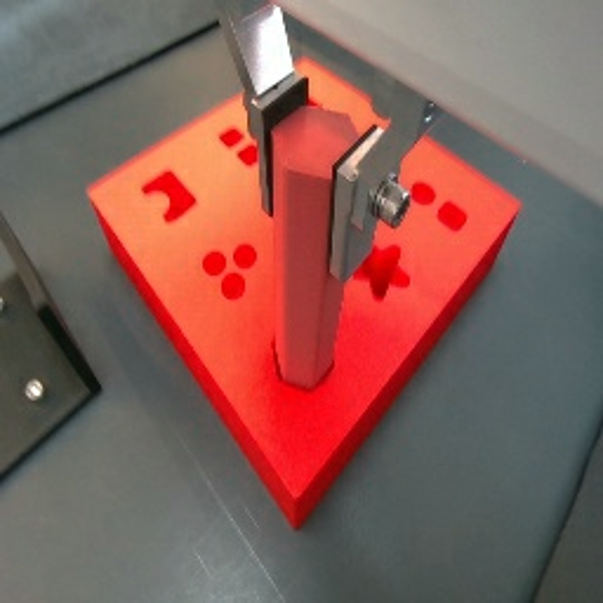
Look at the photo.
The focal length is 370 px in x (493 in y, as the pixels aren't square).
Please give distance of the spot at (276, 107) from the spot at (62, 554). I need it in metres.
0.210
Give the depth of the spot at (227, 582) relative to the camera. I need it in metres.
0.194
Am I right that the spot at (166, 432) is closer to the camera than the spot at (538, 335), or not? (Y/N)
Y.
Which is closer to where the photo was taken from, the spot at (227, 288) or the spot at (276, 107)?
spot at (276, 107)
